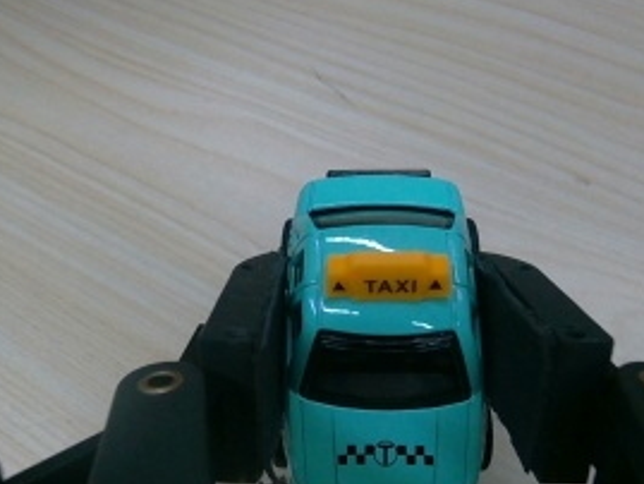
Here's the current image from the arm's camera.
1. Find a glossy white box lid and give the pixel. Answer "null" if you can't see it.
null
2. Estimate, in the real 3D scene, the distance from the small turquoise toy taxi located at (384, 341) to pixel (152, 25). In mm, please. A rough figure will do. Spell it out. Answer "null" if you can't see it.
One hundred eighty-six millimetres
